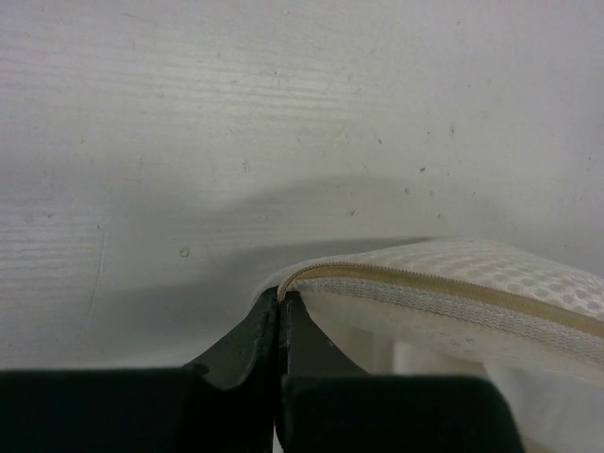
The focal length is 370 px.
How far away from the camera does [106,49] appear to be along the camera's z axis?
0.136 m

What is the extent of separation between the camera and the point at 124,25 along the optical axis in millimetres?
137

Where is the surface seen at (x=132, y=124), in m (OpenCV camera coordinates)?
(-0.069, -0.042, 0.145)

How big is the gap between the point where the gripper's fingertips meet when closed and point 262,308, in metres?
0.034

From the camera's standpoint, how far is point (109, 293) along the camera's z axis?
0.504 ft

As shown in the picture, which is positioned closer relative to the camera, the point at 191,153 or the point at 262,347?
the point at 262,347

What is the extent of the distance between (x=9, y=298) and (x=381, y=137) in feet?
0.583

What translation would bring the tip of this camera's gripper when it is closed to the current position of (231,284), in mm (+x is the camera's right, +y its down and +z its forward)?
(-28, 2, 26)

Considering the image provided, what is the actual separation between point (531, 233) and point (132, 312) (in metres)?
0.254

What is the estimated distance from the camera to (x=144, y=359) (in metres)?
0.165

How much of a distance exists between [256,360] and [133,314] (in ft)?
0.347

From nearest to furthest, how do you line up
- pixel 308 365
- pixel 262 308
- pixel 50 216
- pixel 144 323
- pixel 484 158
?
pixel 308 365 → pixel 262 308 → pixel 50 216 → pixel 144 323 → pixel 484 158

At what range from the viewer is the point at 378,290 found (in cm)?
14.0

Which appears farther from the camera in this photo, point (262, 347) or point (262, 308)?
point (262, 308)

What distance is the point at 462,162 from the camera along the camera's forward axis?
217 millimetres

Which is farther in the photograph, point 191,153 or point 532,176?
point 532,176

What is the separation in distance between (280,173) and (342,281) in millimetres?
63

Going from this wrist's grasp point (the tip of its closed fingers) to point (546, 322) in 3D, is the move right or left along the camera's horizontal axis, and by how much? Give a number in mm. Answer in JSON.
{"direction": "right", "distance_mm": 99}

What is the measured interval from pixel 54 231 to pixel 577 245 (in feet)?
1.100

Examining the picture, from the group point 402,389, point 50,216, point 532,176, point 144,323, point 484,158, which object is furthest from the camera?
point 532,176

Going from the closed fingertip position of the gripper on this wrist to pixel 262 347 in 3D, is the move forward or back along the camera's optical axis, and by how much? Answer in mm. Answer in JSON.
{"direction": "back", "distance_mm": 63}

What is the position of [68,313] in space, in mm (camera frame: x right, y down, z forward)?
(-98, 34, 149)

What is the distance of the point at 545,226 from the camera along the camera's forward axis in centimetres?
26.0

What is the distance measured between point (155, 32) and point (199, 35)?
0.017 metres

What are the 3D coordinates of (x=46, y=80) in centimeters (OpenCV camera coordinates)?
(-9.4, -5.4, 13.1)

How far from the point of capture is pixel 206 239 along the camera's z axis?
16.5cm

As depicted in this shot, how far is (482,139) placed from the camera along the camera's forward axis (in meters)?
0.220
